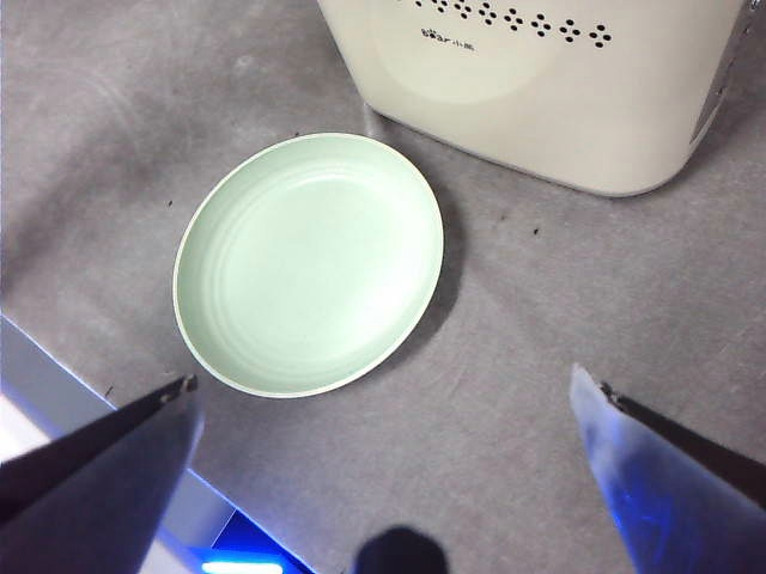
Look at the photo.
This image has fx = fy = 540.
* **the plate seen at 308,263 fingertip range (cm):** 26.7
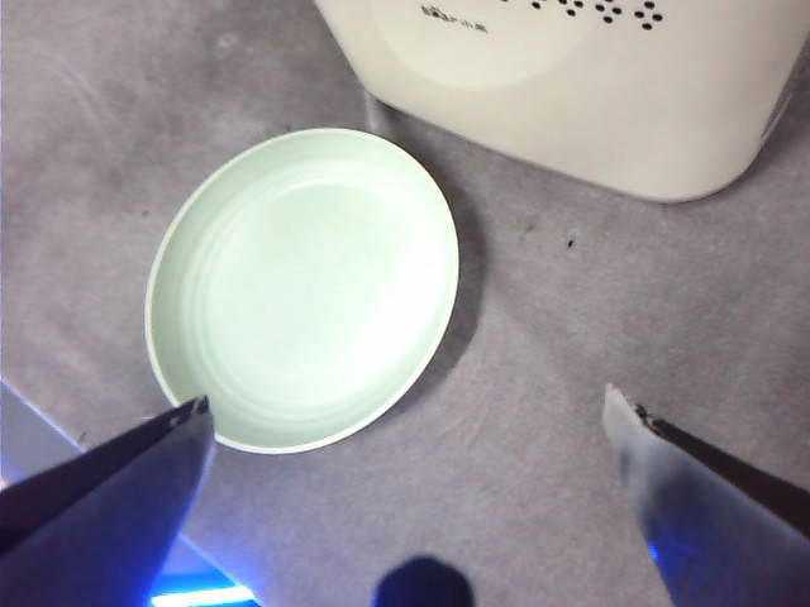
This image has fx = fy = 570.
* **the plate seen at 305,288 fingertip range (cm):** 23.0
